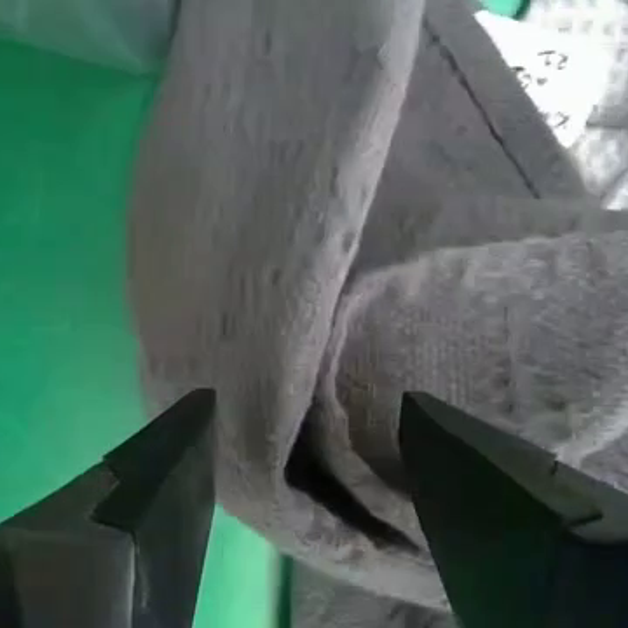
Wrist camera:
In the picture, would the light grey towel at pixel column 384, row 299 be moved right or left to get to the white tag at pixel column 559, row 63?

right

In the frame, which way do you look from the light grey towel at pixel column 384, row 299 to find the white tag: down or up?

up

When the white tag is moved over to the light grey towel at pixel column 384, row 299, does it end up farther from the camera or closer to it?

closer

